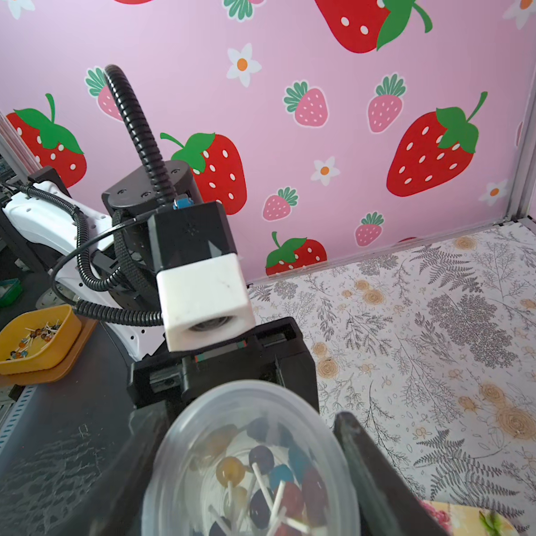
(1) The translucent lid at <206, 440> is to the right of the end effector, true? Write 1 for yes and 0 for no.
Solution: 0
